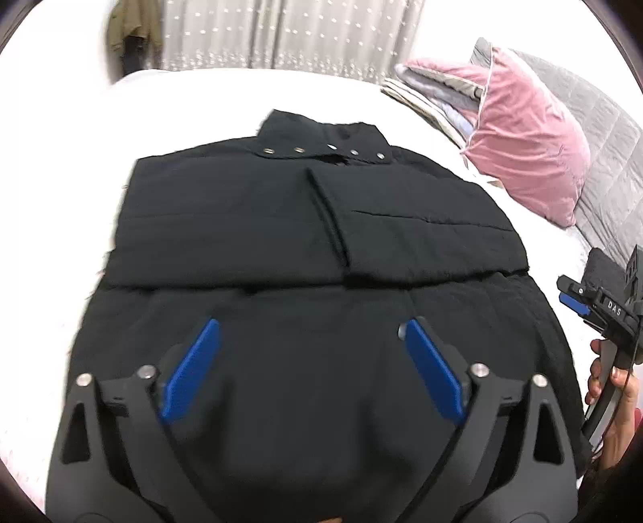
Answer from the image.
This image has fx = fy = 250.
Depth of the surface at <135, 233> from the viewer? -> Around 0.185m
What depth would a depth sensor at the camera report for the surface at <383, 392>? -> Around 0.139m
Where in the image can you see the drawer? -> Not in the image
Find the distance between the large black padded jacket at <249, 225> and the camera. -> Around 0.217m
